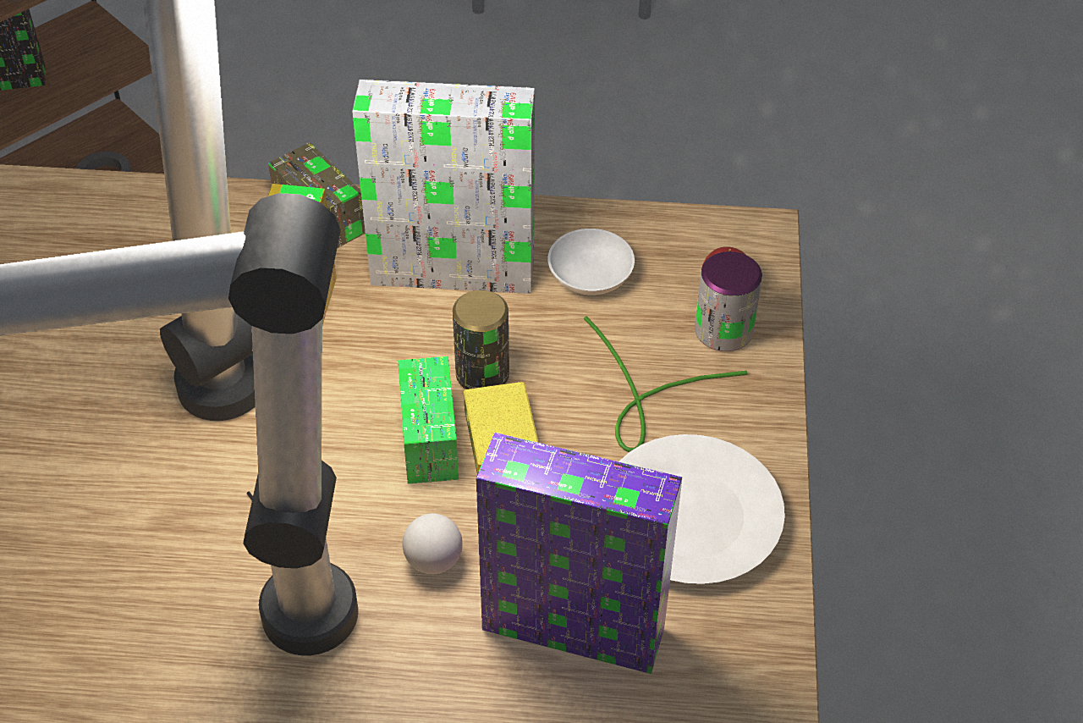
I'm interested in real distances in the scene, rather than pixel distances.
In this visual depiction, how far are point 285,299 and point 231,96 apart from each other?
230.6cm

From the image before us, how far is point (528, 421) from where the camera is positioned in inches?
75.36

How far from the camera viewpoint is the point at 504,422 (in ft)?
6.276

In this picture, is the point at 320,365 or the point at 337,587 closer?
the point at 320,365

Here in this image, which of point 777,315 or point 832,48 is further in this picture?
point 832,48

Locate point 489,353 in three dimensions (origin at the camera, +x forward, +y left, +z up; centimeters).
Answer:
(192.7, 6.2, 1.0)

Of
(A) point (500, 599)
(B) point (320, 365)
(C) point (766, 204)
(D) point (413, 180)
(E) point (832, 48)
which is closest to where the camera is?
(B) point (320, 365)

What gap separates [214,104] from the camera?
156.3 cm

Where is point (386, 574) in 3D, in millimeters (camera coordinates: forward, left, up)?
(1815, 173, -237)

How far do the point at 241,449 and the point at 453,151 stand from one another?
0.433 metres

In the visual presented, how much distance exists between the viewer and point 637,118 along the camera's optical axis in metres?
3.485

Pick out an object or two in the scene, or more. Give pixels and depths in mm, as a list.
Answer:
- plate (716, 505): 1875 mm

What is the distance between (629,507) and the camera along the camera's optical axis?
1.538 metres

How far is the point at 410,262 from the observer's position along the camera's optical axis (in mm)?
2066

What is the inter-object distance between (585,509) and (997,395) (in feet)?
5.417

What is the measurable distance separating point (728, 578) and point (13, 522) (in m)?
0.813

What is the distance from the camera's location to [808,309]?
10.261ft

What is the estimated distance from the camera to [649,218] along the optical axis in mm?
2187
